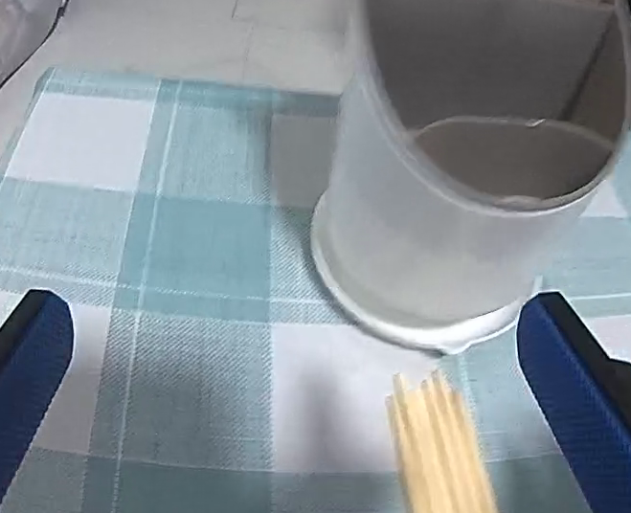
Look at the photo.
point (76, 386) distance to camera:
0.225 metres.
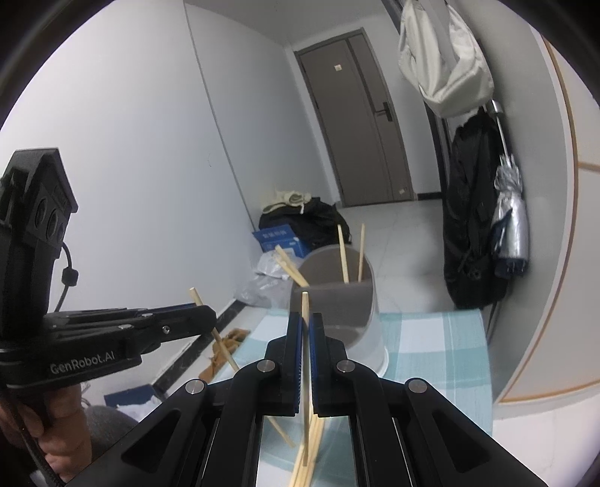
point (424, 212) distance to camera:
1.870 metres.
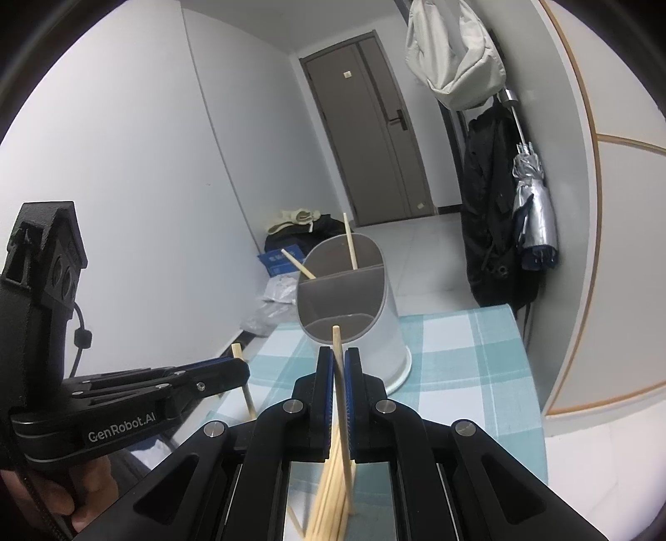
point (346, 105) distance to camera:
2.040 metres.
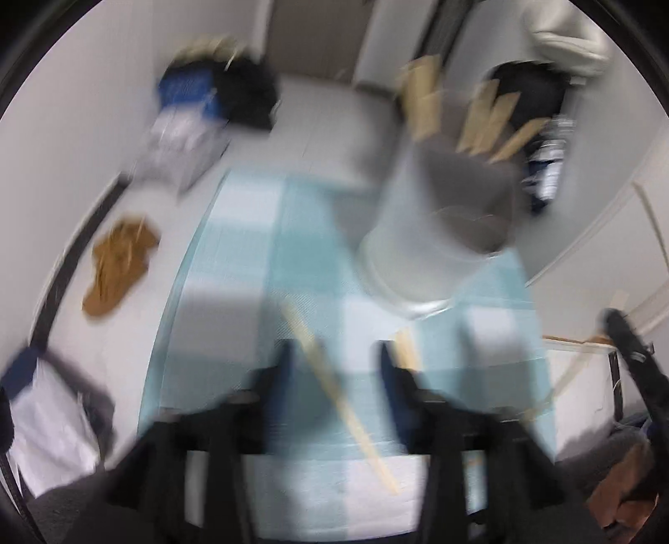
point (312, 353) distance to camera:
0.198 metres.
